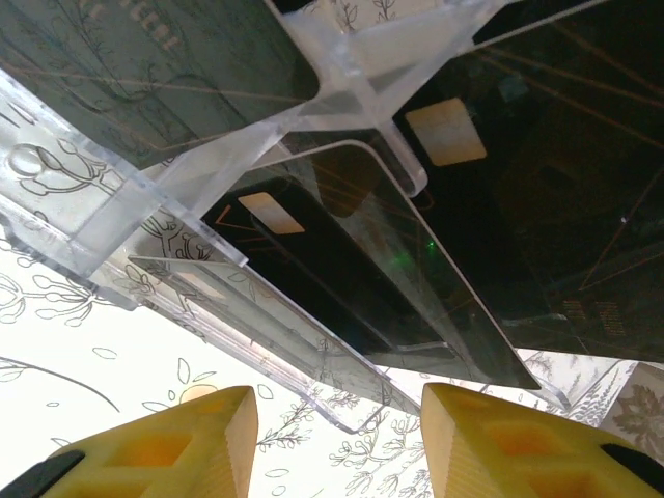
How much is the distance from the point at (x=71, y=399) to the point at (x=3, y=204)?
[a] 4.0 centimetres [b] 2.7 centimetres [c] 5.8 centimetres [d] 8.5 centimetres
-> c
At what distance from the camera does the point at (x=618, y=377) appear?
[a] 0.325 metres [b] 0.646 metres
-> a
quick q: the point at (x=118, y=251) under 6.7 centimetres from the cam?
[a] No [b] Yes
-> a
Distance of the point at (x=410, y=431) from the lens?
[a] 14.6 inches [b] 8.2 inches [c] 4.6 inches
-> b
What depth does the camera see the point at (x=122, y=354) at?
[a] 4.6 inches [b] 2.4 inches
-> a
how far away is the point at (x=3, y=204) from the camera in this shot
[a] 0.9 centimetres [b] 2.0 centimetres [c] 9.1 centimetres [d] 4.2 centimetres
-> c
